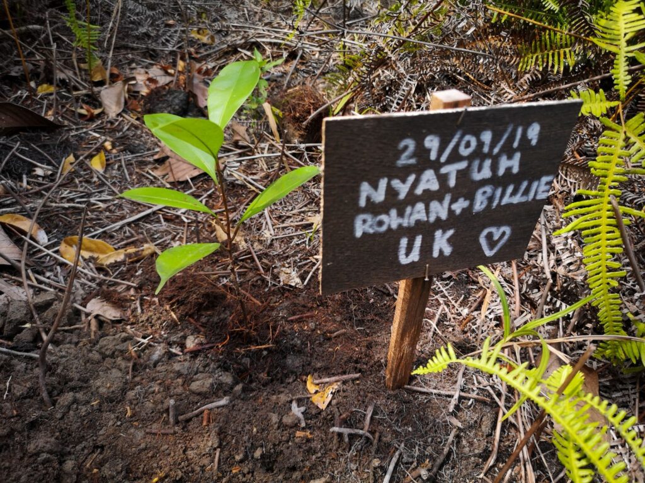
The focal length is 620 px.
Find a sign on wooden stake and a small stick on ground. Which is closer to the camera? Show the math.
Sign on wooden stake: at (434, 197), depth ≈ 61.1 cm
Small stick on ground: at (59, 315), depth ≈ 72.0 cm
Compare the depths: 61.1 < 72.0
Closer: sign on wooden stake
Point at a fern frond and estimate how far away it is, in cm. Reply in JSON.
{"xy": [603, 232], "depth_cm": 70.4}
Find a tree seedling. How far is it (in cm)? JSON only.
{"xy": [206, 158], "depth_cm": 75.0}
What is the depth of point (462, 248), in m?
0.659
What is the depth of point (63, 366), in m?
0.741
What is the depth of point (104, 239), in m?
0.941
